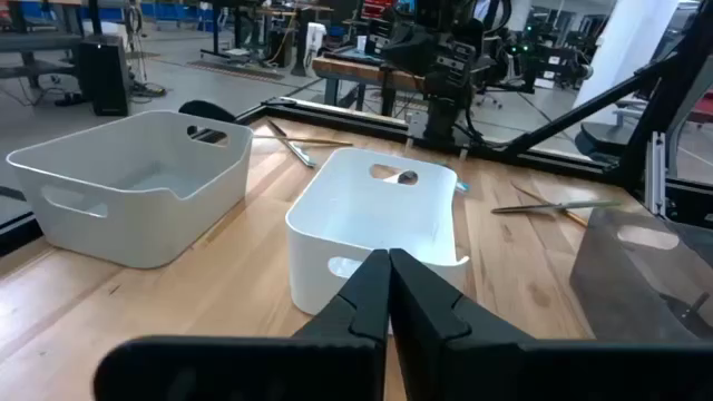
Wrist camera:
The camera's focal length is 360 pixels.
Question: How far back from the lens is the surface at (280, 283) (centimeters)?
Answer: Estimated at 32.4 centimeters.

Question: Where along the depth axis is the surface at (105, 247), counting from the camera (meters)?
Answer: The surface at (105, 247) sits about 0.304 meters away.

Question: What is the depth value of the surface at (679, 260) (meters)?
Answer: 0.341 meters, roughly.

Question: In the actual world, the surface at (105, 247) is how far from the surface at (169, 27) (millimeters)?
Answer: Around 6268 millimeters.

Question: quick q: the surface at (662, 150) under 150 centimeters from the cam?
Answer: Yes.

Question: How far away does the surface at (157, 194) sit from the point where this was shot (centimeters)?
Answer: The surface at (157, 194) sits about 28.1 centimeters away.

